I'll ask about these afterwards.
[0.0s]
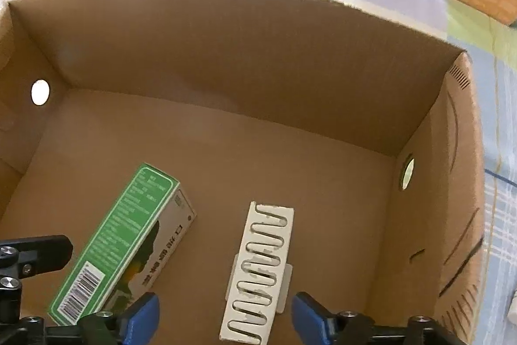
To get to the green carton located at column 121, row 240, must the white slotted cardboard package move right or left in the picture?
Left.

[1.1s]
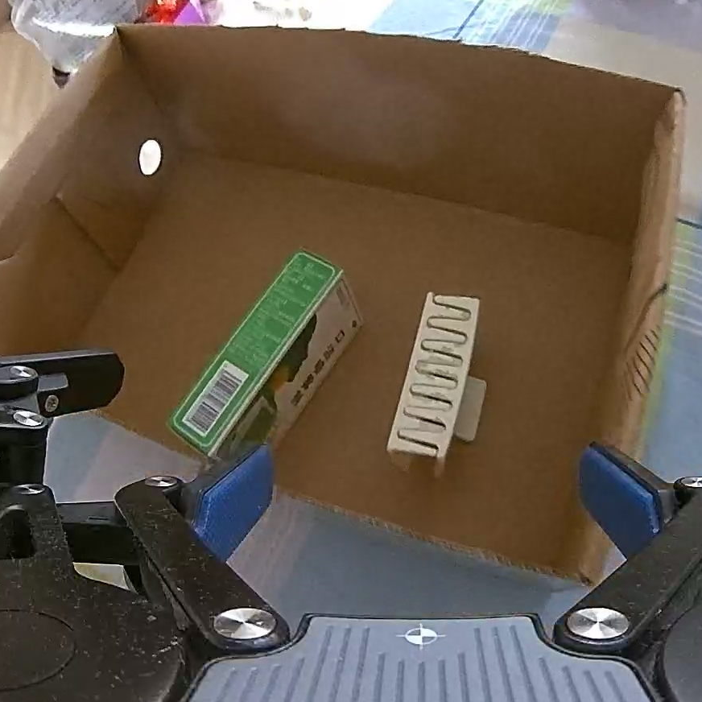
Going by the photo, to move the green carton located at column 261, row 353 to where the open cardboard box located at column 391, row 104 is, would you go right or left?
Right.

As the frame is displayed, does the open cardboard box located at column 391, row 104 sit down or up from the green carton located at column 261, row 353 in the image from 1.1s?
Up.

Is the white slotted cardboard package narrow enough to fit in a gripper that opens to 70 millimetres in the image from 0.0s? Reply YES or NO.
YES.

